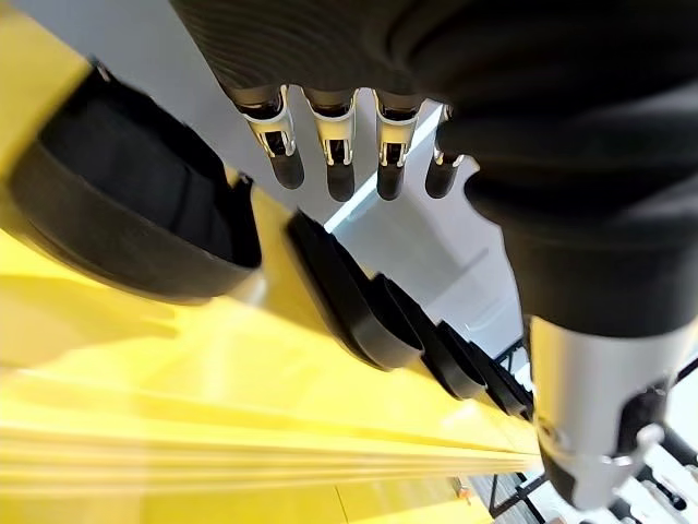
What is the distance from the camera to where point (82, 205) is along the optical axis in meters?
0.158

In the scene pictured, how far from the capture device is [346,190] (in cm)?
19.8

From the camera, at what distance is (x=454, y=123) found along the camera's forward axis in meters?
0.065

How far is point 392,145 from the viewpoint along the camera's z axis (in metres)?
0.172

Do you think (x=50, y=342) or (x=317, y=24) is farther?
(x=50, y=342)

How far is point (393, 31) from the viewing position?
60 millimetres

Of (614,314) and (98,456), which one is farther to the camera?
(98,456)

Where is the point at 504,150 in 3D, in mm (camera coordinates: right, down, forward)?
(25, -23, 59)

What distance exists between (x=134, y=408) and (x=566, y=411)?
15.5 cm

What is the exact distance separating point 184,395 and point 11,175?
13.3 centimetres

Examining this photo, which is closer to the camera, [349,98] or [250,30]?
[250,30]

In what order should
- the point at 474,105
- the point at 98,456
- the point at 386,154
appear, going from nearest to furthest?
the point at 474,105, the point at 98,456, the point at 386,154

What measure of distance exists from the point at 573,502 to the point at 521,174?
87 mm

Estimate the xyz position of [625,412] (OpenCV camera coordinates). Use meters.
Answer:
(0.055, 0.027, 0.070)

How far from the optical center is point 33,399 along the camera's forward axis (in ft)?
0.381

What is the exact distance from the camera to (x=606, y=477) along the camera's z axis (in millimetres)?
80

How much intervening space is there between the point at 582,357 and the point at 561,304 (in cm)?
1.2

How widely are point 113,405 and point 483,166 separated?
0.157 metres

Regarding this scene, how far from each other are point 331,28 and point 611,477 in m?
0.115

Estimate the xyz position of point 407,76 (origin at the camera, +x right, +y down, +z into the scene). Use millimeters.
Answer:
(10, -42, 70)

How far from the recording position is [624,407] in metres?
0.070

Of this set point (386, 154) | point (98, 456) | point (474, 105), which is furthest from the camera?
point (386, 154)

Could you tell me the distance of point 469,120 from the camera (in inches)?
2.42
